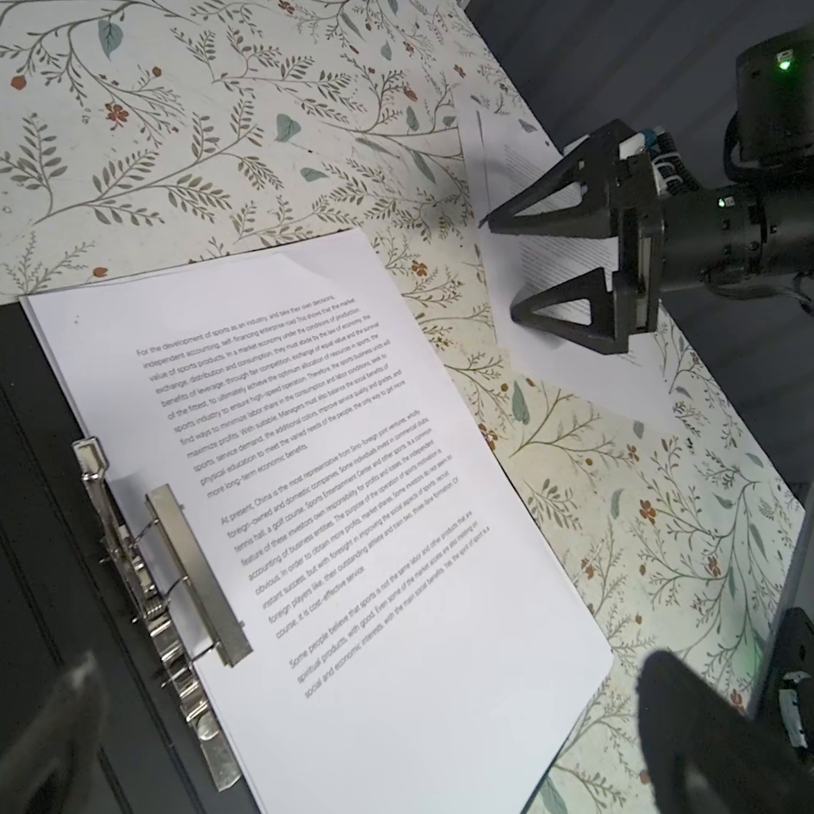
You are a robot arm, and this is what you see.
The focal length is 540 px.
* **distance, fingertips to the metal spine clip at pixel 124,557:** 14.8 centimeters
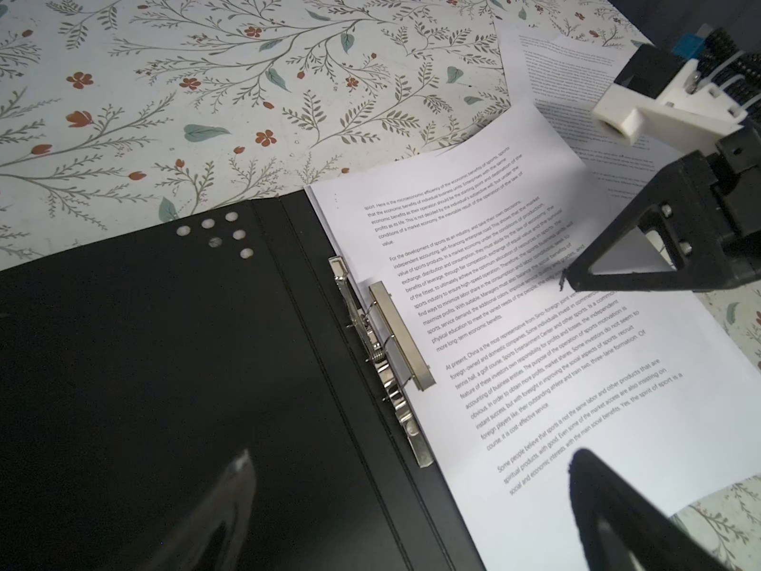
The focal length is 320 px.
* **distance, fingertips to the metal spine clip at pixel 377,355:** 10.9 centimeters
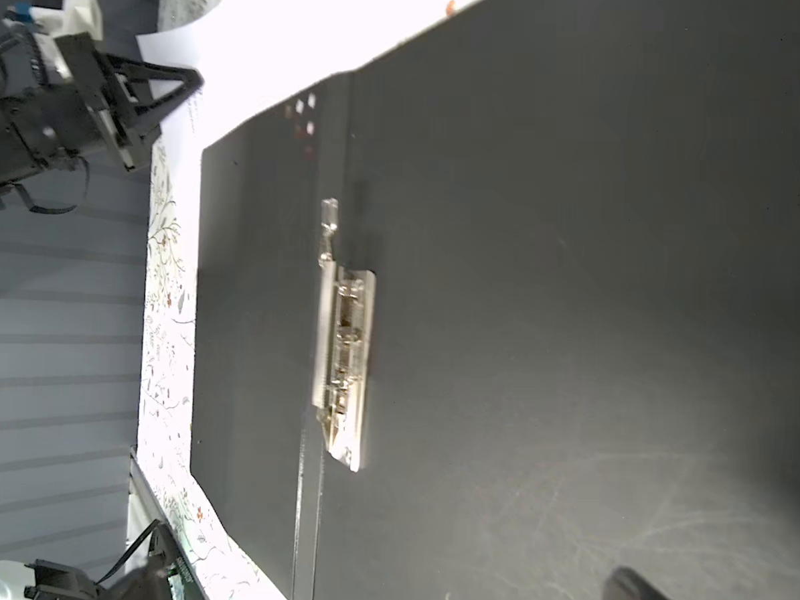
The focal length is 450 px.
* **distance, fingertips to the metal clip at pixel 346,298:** 16.1 centimeters
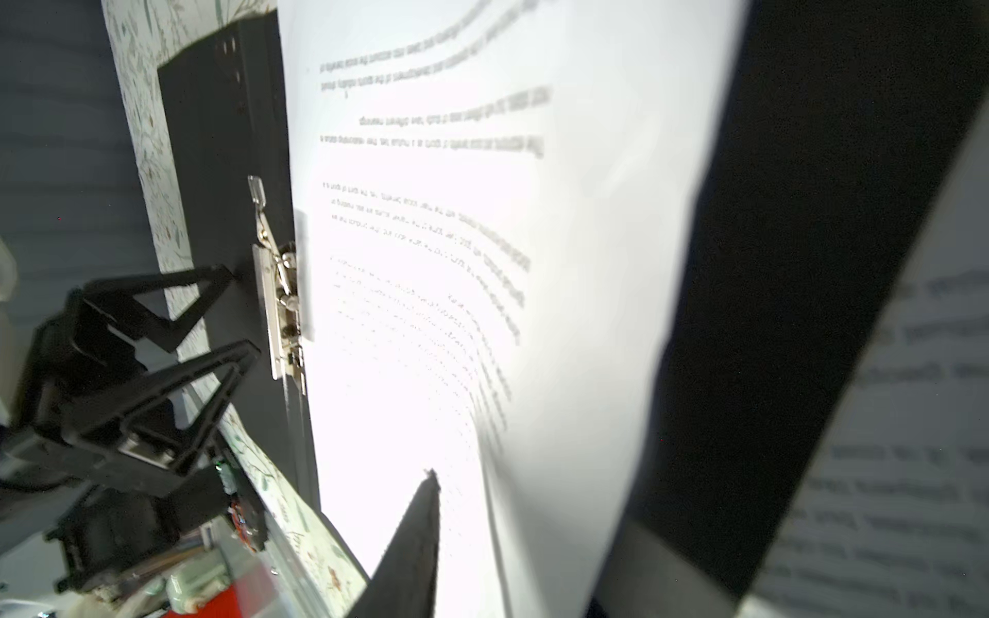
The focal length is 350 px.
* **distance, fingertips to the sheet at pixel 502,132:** 9.1 centimeters
